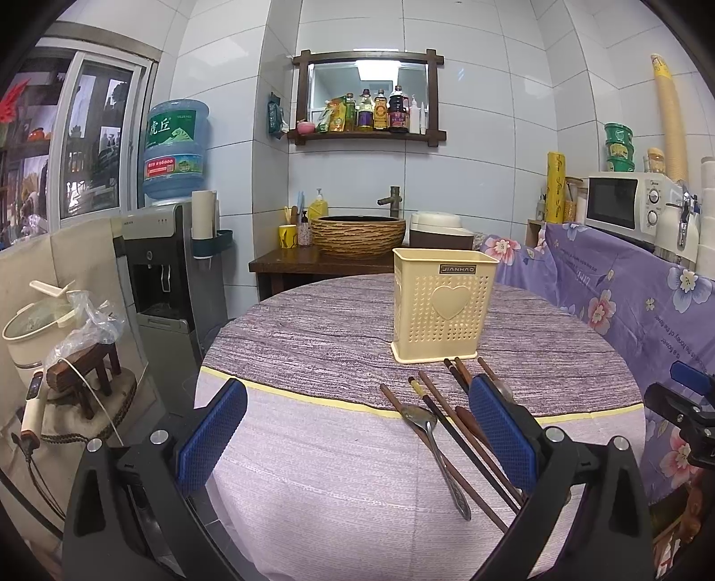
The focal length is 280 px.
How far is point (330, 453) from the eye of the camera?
0.778 feet

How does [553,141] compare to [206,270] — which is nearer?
[206,270]

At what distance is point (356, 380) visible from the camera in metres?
0.35

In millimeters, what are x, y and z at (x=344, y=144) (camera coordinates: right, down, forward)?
(-69, -777, 1211)

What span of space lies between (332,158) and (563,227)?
1.14 meters

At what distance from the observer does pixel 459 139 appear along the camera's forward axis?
3.739 feet

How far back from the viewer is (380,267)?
0.93 meters

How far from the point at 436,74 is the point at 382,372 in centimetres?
143.3

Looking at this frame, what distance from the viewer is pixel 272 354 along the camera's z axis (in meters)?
0.40

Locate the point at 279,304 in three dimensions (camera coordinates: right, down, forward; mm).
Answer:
(-171, 9, 583)

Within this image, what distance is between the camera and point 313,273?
96.8 cm

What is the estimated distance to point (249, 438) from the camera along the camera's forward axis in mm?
245

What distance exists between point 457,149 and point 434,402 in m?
1.29

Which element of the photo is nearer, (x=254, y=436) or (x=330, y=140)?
(x=254, y=436)

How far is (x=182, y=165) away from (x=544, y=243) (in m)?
1.52

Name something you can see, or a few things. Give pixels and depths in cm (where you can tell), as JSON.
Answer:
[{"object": "microwave", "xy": [626, 206]}, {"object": "water dispenser", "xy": [170, 250]}, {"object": "cream perforated utensil holder", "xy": [442, 306], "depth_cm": 35.7}, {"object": "basin", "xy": [357, 235], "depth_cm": 94.1}]

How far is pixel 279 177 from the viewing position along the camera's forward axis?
46.58 inches

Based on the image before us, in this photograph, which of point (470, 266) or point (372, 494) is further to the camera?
point (470, 266)
